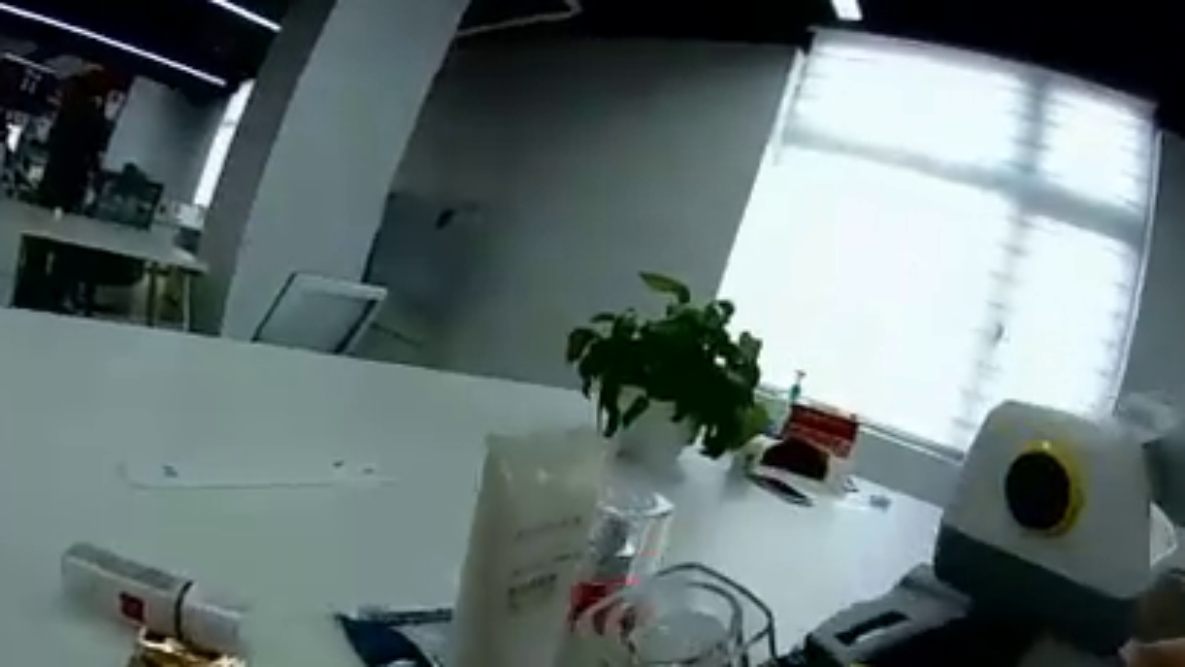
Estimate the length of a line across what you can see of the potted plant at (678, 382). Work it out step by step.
Real span ≈ 33.1 cm
Edge pixels: (621, 311), (735, 452)
Span in pixels = √((735 − 621)² + (452 − 311)²) = 181 px
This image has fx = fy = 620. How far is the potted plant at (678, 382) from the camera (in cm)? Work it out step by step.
Distance = focal length × real span ÷ span in pixels = 620 × 33.1 ÷ 181 = 113.4 cm
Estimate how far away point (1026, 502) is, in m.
0.157
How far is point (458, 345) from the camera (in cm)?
307.4
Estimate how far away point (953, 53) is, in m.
2.248
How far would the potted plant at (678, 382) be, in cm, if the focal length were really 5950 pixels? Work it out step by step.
Distance = focal length × real span ÷ span in pixels = 5950 × 33.1 ÷ 181 = 1088.1 cm
